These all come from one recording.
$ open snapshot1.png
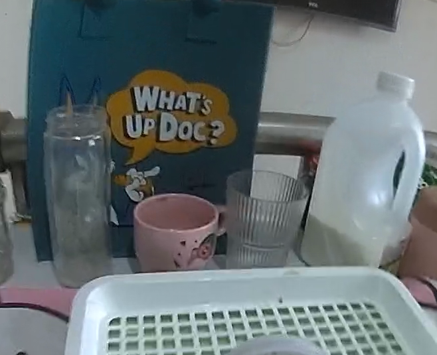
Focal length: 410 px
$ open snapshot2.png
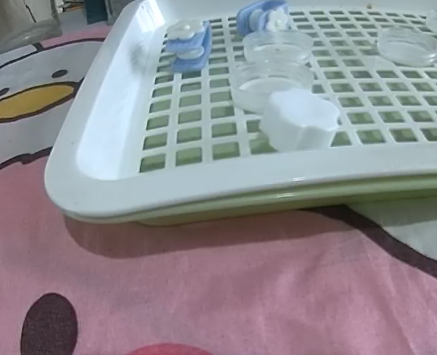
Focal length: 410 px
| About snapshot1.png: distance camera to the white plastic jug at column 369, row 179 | 41.3 centimeters. |
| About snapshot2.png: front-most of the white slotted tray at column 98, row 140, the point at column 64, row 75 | The white slotted tray at column 98, row 140. |
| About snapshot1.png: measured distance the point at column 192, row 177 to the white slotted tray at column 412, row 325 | 28.6 centimeters. |
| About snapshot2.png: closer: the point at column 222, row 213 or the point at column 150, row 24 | The point at column 222, row 213. |
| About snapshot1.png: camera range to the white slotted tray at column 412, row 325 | 33.1 centimeters. |
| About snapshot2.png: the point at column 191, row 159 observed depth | 17.2 centimeters. |
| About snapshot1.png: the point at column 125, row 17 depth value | 40.4 centimeters. |
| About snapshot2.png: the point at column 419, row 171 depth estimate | 11.5 centimeters. |
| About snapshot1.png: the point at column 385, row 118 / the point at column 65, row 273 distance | 36.6 centimeters. |
